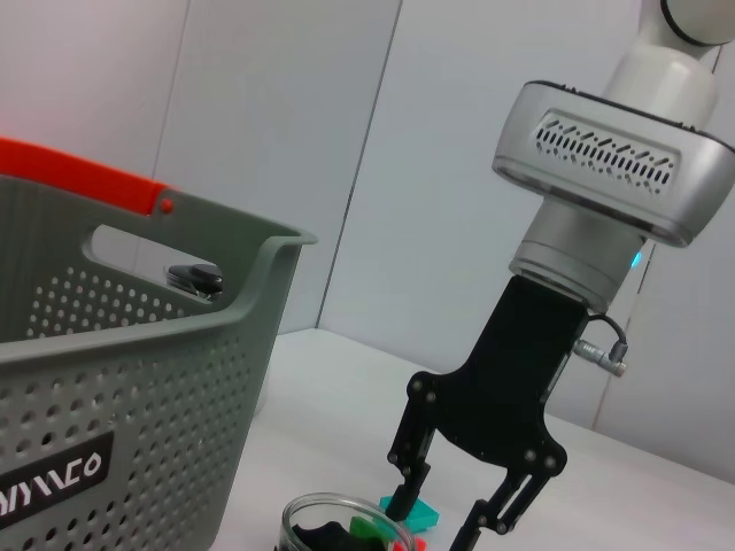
Need depth of the spot at pixel [685, 142] from the camera. [m]
Answer:
0.315
How much deeper does the spot at pixel [400, 307] sit in the image than the spot at pixel [176, 488] in m?
Answer:
0.627
Depth reading at the spot at pixel [617, 186] in m?
Answer:
0.326
